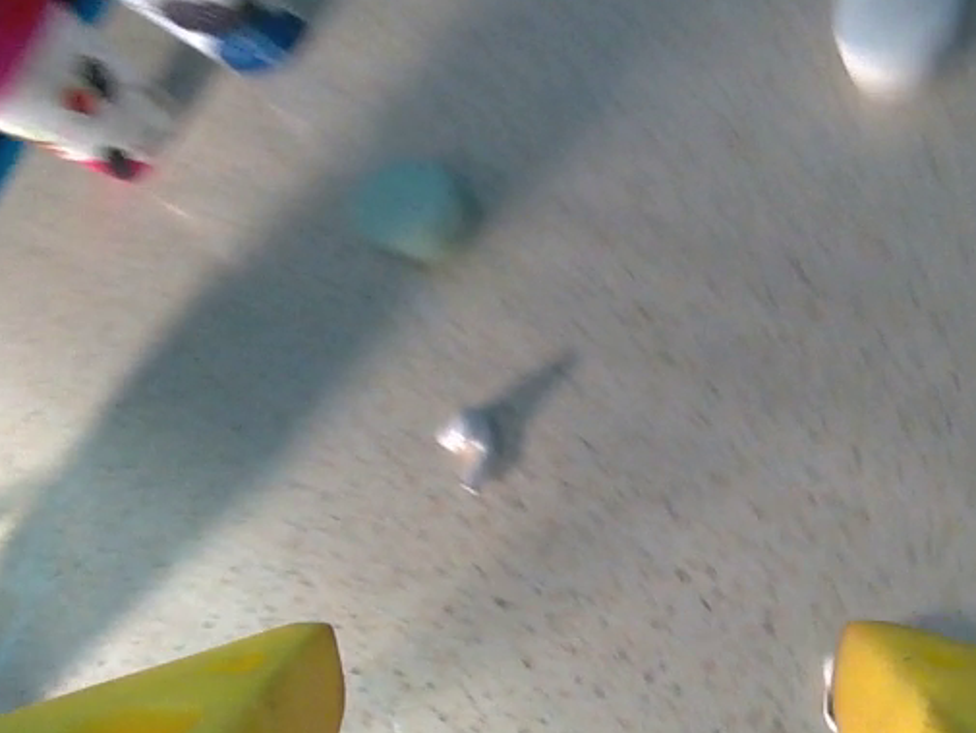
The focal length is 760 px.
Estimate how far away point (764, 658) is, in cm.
23.4
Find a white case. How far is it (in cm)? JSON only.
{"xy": [899, 2], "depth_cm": 25.5}
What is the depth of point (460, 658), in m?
0.28
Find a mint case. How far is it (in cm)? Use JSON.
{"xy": [414, 209], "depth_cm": 33.0}
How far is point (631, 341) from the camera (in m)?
0.29
